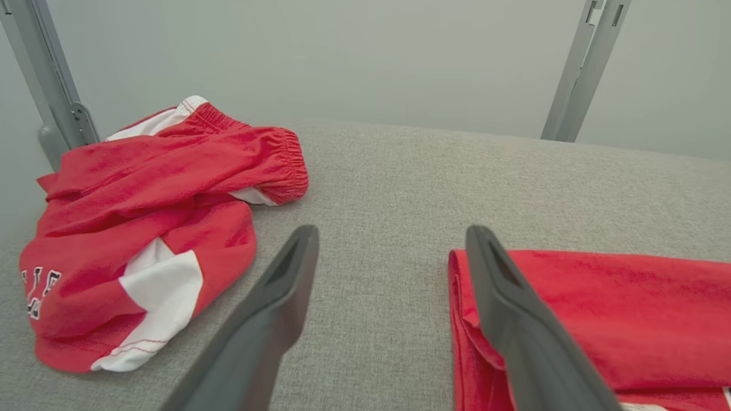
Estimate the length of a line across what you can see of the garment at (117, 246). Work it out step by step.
Actual size ≈ 18.2 cm
Endpoints: (31, 325), (249, 126)
Size in the image = √((249 - 31)² + (325 - 126)²) = 295 px
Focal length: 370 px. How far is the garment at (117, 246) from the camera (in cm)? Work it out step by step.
Depth = focal length · actual size / size in the image = 370 · 18.2 / 295 = 22.8 cm
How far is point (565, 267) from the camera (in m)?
0.227
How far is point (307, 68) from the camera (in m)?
0.704
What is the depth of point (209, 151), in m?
0.268
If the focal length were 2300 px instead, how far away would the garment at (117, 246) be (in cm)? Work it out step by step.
Depth = focal length · actual size / size in the image = 2300 · 18.2 / 295 = 141.9 cm
